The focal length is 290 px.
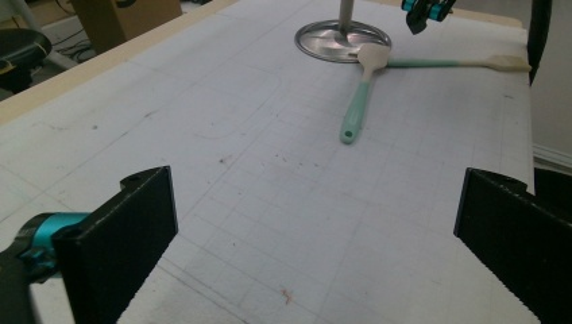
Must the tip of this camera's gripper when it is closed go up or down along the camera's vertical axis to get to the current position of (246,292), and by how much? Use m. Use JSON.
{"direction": "down", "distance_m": 0.079}

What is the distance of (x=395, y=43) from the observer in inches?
17.67

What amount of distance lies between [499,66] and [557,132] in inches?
41.89

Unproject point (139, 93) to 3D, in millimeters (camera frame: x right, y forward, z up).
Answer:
(-179, 356, 83)

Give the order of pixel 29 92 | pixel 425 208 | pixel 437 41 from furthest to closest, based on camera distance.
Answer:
pixel 437 41
pixel 29 92
pixel 425 208

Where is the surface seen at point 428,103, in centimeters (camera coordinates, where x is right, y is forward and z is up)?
(16.6, 34.1, 6.9)

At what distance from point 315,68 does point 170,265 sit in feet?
0.988

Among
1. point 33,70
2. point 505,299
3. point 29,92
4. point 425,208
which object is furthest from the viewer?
point 33,70

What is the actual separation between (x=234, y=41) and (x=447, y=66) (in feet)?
1.025

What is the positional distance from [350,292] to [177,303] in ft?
0.372

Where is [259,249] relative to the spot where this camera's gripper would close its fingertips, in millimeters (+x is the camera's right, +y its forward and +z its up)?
(-29, 103, -57)

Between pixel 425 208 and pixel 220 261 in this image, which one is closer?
pixel 220 261

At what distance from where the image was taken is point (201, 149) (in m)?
0.289

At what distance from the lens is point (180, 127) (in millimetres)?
312

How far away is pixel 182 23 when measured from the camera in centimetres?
50.1

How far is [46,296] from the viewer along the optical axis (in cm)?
19.2

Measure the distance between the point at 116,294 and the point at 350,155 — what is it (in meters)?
0.242

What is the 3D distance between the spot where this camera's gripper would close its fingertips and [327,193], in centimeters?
14.1

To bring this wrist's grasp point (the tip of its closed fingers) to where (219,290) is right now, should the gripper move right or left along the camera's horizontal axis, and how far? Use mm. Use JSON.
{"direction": "left", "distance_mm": 54}

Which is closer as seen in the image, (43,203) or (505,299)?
(505,299)

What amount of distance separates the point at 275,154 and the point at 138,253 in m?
0.214

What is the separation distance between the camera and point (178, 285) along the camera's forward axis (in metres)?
0.197

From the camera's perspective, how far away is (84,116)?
0.326m

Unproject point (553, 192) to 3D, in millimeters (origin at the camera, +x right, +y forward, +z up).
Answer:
(324, 352, -37)

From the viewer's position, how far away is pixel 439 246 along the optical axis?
0.217m

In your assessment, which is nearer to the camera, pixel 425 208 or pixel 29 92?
pixel 425 208

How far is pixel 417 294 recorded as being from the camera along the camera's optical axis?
0.193 meters
